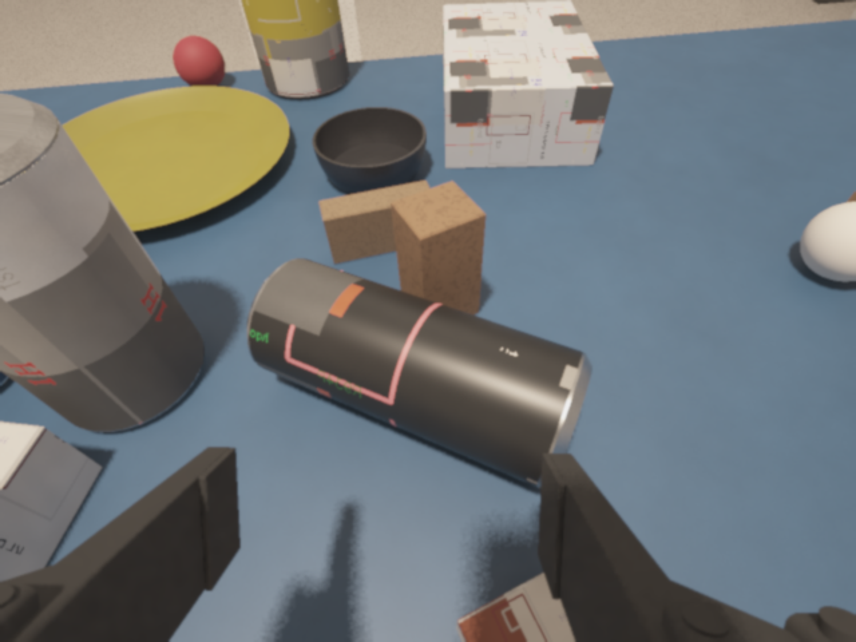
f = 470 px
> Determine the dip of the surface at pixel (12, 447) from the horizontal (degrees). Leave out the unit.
0
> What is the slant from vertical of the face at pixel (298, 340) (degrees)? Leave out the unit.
42
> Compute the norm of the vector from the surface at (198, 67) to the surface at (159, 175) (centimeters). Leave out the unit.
12.3
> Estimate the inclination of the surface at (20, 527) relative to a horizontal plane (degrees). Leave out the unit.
90
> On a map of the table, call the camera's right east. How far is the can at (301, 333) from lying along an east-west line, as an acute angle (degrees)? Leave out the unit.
26
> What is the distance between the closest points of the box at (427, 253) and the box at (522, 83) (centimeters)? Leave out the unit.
10.7
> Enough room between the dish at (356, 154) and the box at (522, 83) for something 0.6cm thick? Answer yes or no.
yes
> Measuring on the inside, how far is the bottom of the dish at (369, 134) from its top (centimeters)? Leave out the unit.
2.3
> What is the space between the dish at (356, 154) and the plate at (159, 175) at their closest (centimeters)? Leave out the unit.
2.6
